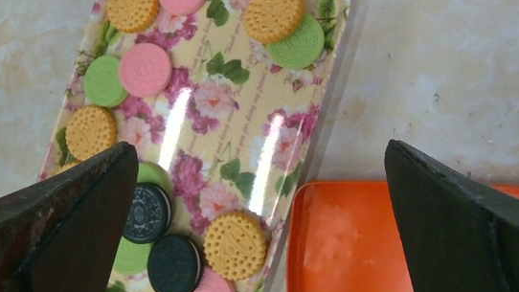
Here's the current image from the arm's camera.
Reading the picture like a line of English text, which of the pink cookie seen at column 146, row 66 or the orange cookie seen at column 276, row 9 would you reach first?
A) the orange cookie
B) the pink cookie
B) the pink cookie
After turning this image 90 degrees to the left, is the pink cookie seen at column 146, row 66 in the bottom or top half?
A) bottom
B) top
A) bottom
